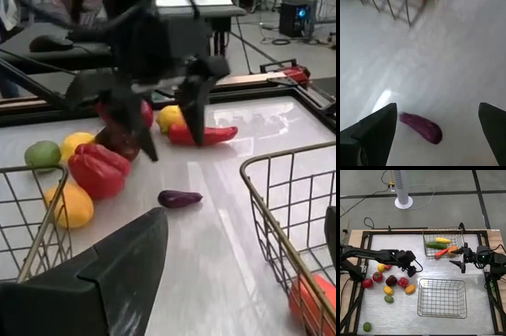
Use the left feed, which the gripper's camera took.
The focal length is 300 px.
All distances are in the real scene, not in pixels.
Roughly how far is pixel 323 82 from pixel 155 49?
10.179ft

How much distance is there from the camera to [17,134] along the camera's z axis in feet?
2.189

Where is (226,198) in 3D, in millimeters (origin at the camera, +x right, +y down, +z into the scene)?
(83, 43, 423)

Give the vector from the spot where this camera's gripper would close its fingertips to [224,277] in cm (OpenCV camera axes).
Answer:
(3.2, 9.9, 21.3)

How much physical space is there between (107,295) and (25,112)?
0.740 m

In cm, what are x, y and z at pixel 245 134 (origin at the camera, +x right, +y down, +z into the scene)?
(14.8, -6.6, 56.7)

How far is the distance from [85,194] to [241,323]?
0.244 metres

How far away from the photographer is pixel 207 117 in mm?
643

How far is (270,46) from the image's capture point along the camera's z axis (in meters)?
4.036

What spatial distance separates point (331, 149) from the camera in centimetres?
48.9

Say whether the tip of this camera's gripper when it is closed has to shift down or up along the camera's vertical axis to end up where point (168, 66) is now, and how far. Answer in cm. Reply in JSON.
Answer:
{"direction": "up", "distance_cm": 12.6}

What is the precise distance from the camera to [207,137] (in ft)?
1.733

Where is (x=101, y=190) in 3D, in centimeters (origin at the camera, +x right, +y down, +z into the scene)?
(-8.6, 3.0, 42.3)

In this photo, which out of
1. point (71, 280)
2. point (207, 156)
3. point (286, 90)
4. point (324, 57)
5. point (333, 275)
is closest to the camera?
point (71, 280)

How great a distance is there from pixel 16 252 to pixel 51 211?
0.167 m

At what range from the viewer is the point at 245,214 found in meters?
0.393

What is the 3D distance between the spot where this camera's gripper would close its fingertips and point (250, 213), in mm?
300

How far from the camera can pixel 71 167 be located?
1.414ft

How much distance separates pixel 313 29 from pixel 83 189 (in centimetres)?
470.1

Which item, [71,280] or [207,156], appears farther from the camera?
[207,156]

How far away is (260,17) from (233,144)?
5357 millimetres

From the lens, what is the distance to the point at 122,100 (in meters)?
0.304

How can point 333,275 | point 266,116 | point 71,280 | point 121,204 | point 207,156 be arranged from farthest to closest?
point 266,116, point 207,156, point 121,204, point 333,275, point 71,280

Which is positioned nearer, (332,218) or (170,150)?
(332,218)

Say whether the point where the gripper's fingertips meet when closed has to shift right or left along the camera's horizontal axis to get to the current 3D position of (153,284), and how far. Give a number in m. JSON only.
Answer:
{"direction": "left", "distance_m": 0.033}

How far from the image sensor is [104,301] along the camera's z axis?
2.53 inches

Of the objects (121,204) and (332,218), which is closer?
(332,218)
